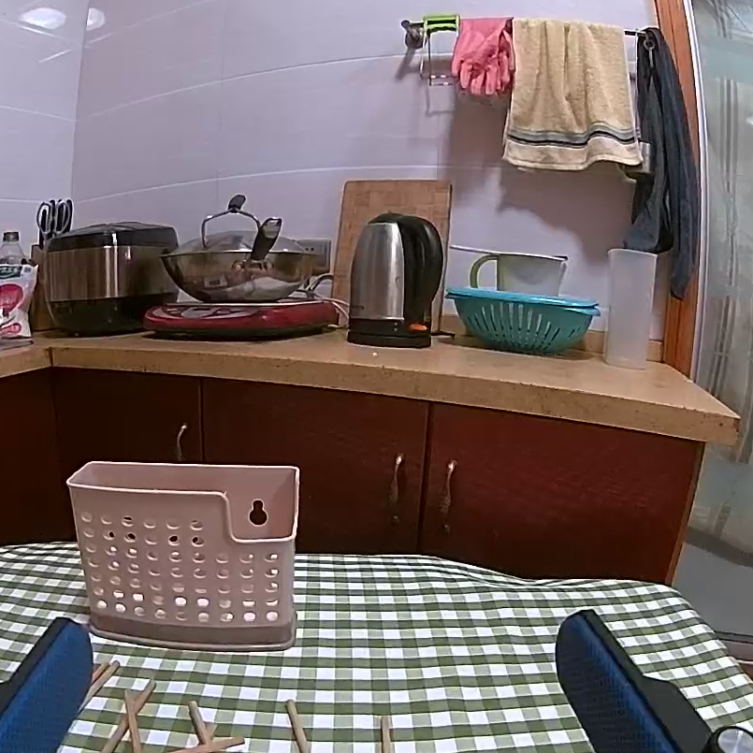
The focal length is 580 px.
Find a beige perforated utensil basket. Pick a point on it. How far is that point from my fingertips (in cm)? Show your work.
Where the fingertips would meet: pixel (326, 622), depth ≈ 12.9 cm
Beige perforated utensil basket: pixel (189, 552), depth ≈ 43.6 cm
Ahead = object depth - fingertip depth = 43.6 - 12.9 = 30.7 cm
Right of the fingertips ≈ -10.4 cm
Down from the fingertips ≈ 3.2 cm
Distance = sqrt(ahead^2 + right^2 + down^2) = sqrt(30.7^2 + (-10.4)^2 + 3.2^2) = 32.6 cm
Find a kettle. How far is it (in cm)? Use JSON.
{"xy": [398, 256], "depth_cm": 90.8}
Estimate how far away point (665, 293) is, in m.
0.997
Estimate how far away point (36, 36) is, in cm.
124.2
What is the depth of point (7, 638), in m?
0.450
